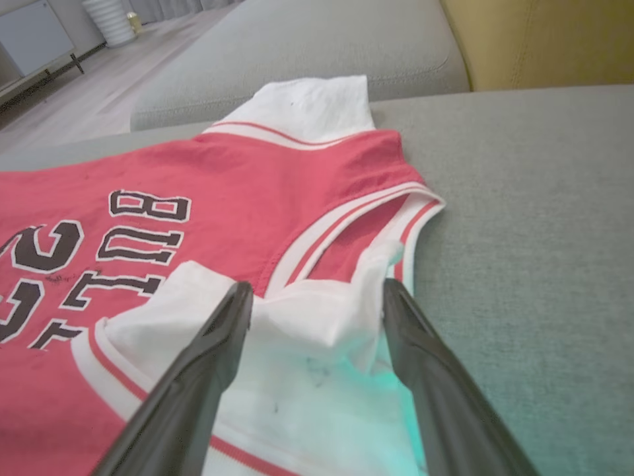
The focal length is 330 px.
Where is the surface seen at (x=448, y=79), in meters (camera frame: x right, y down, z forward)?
(0.179, -0.217, 0.462)

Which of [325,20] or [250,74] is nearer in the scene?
[250,74]

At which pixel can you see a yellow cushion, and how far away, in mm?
[582,39], 342 mm

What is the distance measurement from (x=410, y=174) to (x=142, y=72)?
2462 mm

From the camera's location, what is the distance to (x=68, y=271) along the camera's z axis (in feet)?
0.633

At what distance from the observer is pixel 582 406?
10.5 centimetres

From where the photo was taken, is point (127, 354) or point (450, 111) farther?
point (450, 111)

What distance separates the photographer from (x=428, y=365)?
7.4 cm

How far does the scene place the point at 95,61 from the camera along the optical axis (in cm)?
269.0

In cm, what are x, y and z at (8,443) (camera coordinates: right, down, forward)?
(-12.2, 8.0, 11.4)

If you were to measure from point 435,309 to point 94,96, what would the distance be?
2.456 m

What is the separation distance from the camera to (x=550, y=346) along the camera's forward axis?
0.120 meters

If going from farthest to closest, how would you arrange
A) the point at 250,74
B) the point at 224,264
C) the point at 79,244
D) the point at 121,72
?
the point at 121,72 > the point at 250,74 > the point at 79,244 > the point at 224,264

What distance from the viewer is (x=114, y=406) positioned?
115 mm

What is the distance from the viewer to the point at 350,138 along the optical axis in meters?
0.224

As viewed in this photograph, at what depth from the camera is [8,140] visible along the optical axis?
173.5 cm

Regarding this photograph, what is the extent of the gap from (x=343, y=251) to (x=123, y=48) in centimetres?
359.1

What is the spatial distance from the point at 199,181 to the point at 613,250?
9.41 inches
